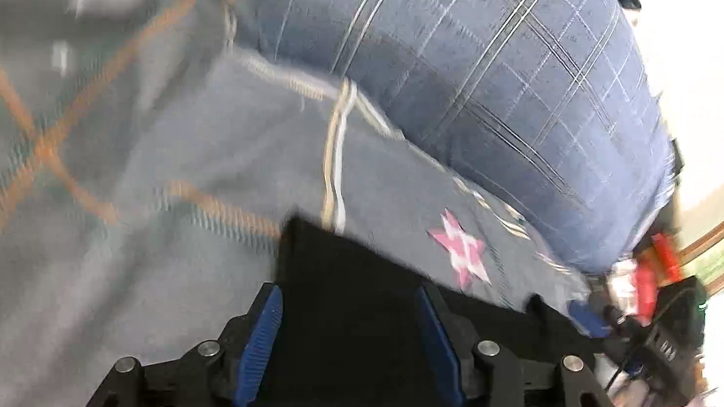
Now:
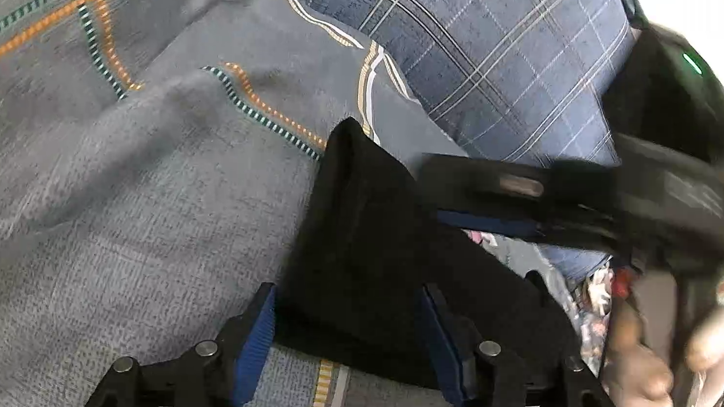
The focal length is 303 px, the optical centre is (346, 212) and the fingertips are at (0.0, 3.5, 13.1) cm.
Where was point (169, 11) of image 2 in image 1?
[121, 127]
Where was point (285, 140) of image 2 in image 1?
[245, 246]
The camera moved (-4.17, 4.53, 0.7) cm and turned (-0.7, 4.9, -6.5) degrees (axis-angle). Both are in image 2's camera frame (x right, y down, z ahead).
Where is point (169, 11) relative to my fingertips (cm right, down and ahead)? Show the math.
Match in image 1: (121, 127)
Lens distortion: too large to triangulate
Depth by eye ≈ 12.0 cm
Right of the camera ≈ -10.0 cm
Down from the camera ≈ -11.3 cm
From the fingertips = (right, down, depth) − fingertips = (-10.0, -11.3, 12.0) − (0.0, 3.5, 13.1) = (-10.0, -14.8, -1.1) cm
Would closing now pinch that exact spot? no
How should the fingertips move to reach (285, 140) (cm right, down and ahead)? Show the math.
Match in image 1: (245, 246)
Lens distortion: small
Corrected for the turn = (245, 246) rotated by (0.7, -4.9, 6.5) degrees = (212, 230)
Shift in y = 230 − 140 = 90 px
Pixels from centre = 230 − 212 = 18 px
Depth = (focal length × move down − pixels from centre × move ahead) ÷ shift = (303 × 4.53 − 18 × 0.7) ÷ 90 = (1372.59 − 12.6) ÷ 90 = 1359.99 ÷ 90 = 15.1 cm
Right of the camera = (x − centre x) × depth ÷ focal length = (285 − 346) × 15.1 ÷ 303 = -3.0 cm
Down from the camera = (y − centre y) × depth ÷ focal length = (140 − 212) × 15.1 ÷ 303 = -3.6 cm
From the fingertips = (right, down, depth) − fingertips = (-3.0, -3.6, 15.1) − (0.0, 3.5, 13.1) = (-3.0, -7.1, 2.0) cm
Would closing now pinch that exact spot? no
